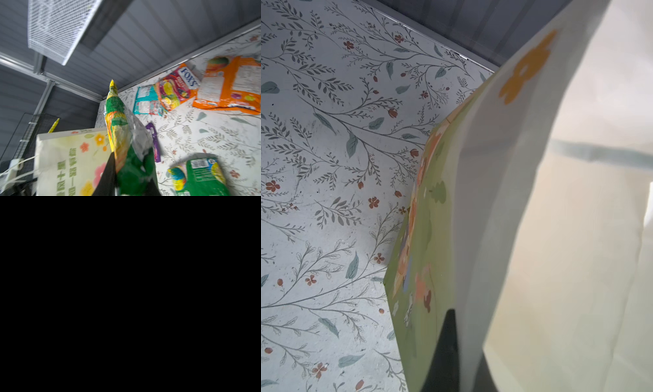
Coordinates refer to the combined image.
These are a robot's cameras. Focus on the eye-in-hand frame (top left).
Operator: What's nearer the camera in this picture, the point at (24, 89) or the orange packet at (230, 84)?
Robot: the orange packet at (230, 84)
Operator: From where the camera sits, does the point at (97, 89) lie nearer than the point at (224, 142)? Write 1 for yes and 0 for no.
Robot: 0
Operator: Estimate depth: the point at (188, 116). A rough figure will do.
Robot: 14 in
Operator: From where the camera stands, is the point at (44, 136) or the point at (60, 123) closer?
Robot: the point at (44, 136)
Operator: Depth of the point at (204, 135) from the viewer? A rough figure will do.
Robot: 12 in
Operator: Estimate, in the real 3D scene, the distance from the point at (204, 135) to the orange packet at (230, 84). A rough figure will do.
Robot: 5 in
